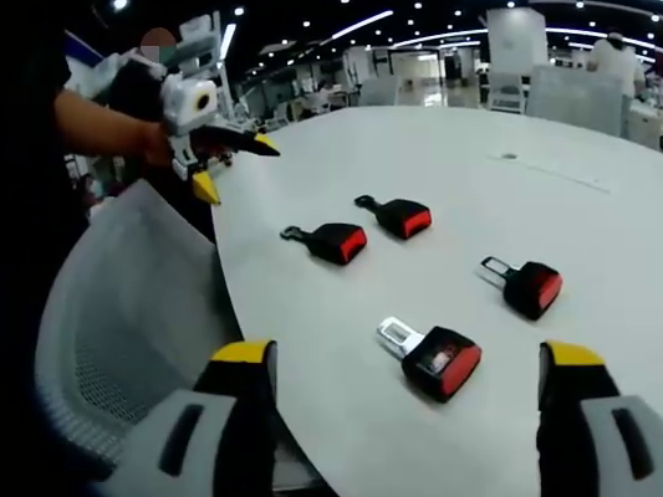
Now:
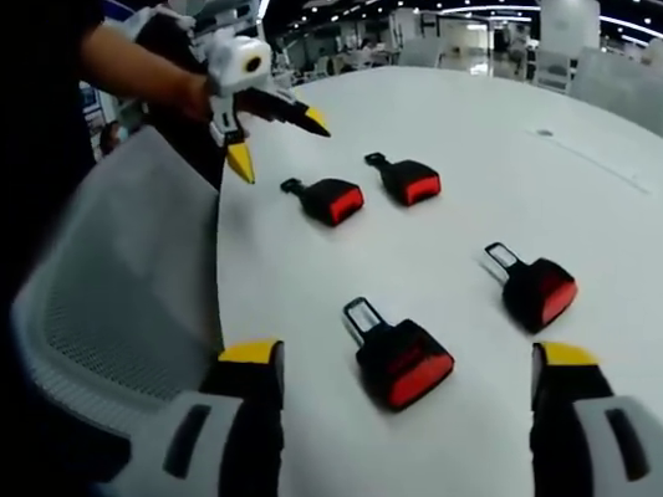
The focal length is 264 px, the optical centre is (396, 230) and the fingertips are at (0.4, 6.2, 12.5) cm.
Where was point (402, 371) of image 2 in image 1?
[445, 364]
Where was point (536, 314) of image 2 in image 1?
[534, 304]
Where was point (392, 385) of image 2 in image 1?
[440, 377]
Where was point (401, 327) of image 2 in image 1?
[432, 333]
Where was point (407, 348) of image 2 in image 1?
[444, 348]
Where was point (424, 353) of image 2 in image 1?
[459, 348]
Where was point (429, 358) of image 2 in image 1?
[464, 350]
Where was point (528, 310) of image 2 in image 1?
[526, 302]
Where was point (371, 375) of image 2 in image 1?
[416, 378]
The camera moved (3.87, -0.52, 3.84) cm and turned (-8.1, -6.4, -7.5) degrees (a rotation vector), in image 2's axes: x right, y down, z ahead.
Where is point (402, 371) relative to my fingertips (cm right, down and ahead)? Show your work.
Match in image 1: (445, 364)
Lens distortion: large, but it has little effect on this depth
Without the rotation = (445, 364) rotated by (8.1, 6.4, 7.5) degrees = (457, 329)
Disparity in x = 457 - 402 = 55 px
Pixels from centre = 457 - 396 = 61 px
Depth = (focal length × move right - pixels from centre × move ahead) / disparity = (264 × 3.87 - 61 × 3.84) / 55 = (1021.68 - 234.24) / 55 = 787.44 / 55 = 14.3 cm
Right of the camera ≈ 0.4 cm
Down from the camera ≈ 8.5 cm
Offset = (right, down, depth) - fingertips = (0.4, 8.5, 14.3) - (0.4, 6.2, 12.5) = (0.0, 2.3, 1.8) cm
Between the fingers? no
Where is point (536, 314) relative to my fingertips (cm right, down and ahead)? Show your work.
Match in image 1: (534, 304)
Lens distortion: too large to triangulate
Depth ≈ 15.9 cm
Right of the camera ≈ 9.9 cm
Down from the camera ≈ 6.0 cm
Offset = (right, down, depth) - fingertips = (9.9, 6.0, 15.9) - (0.4, 6.2, 12.5) = (9.5, -0.2, 3.4) cm
Between the fingers? no
